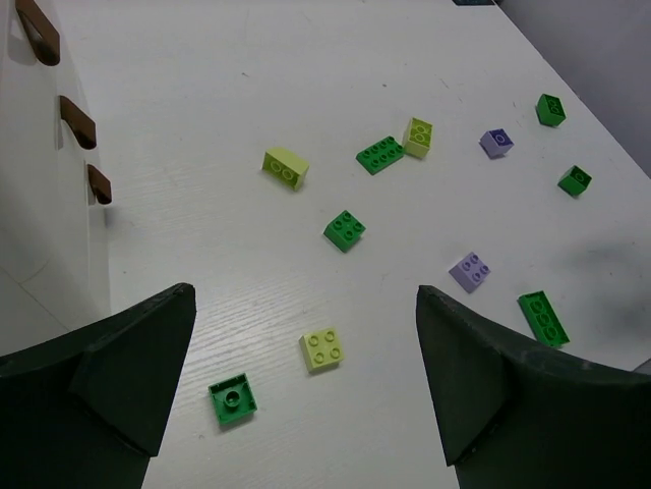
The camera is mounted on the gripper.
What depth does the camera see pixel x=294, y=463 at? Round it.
33cm.

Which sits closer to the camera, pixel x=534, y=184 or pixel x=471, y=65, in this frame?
Pixel x=534, y=184.

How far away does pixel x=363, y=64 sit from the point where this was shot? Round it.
60cm.

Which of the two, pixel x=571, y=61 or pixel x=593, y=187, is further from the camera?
Pixel x=571, y=61.

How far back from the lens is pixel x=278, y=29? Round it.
59cm.

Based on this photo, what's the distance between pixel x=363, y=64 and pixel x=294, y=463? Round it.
54cm.

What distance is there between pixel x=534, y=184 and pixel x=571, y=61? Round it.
38cm.

